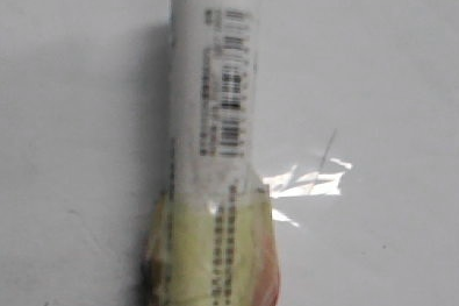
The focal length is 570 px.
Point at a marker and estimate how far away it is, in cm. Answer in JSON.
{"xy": [212, 253], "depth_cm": 10.1}
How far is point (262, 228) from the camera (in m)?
0.108
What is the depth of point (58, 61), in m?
0.123
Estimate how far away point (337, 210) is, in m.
0.133
